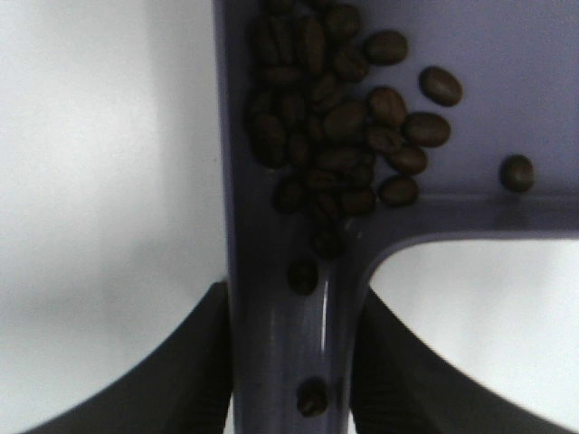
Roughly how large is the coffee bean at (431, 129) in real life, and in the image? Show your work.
True size ≈ 1.2 cm
Edge pixels: (402, 129), (450, 129)
Apparent size = 450 − 402 = 48 px
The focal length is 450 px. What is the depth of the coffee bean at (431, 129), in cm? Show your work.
Distance from the camera = focal length × true size ÷ apparent size = 450 × 1.2 ÷ 48 = 11.2 cm
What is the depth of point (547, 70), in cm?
12.1
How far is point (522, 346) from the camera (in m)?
0.161
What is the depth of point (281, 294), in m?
0.130
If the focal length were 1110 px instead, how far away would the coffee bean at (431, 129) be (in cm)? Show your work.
Distance from the camera = focal length × true size ÷ apparent size = 1110 × 1.2 ÷ 48 = 27.8 cm
